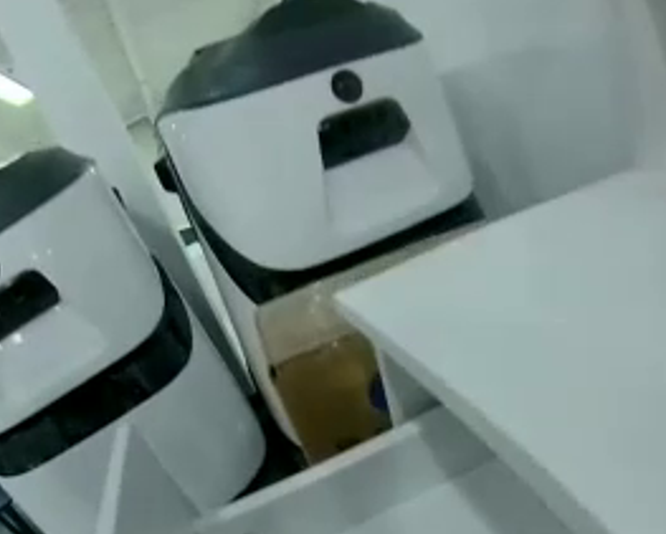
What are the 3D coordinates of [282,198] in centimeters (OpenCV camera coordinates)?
(-7.7, -10.8, 61.5)

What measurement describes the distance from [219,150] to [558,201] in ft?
1.564

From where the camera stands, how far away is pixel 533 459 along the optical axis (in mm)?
116

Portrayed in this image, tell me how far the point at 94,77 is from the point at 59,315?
3.073 ft

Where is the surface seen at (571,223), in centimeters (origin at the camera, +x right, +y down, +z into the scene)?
(17.5, -3.9, 28.3)

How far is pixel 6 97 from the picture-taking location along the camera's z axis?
2.238 metres

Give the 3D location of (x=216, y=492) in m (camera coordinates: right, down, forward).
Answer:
(-0.234, 0.470, 0.680)

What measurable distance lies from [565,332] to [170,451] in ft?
2.267

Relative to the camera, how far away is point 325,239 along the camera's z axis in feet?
2.086

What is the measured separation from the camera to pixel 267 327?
1.451 feet

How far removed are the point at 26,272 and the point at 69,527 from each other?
514 mm

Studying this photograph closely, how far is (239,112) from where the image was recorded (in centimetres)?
57.9

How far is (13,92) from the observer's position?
2.274 meters

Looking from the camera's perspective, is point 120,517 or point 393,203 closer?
point 120,517

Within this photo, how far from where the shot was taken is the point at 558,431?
12.4cm

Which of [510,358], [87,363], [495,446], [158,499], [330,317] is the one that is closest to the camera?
[495,446]

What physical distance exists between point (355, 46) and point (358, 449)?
58.8cm

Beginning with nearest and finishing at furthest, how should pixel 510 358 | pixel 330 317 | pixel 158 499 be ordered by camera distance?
pixel 510 358 < pixel 158 499 < pixel 330 317

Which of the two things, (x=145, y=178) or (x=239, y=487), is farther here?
(x=145, y=178)

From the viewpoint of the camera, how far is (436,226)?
72.0 cm

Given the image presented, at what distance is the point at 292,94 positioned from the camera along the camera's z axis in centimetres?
58.6

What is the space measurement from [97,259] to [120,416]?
28.4cm

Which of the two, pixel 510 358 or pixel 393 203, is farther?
pixel 393 203
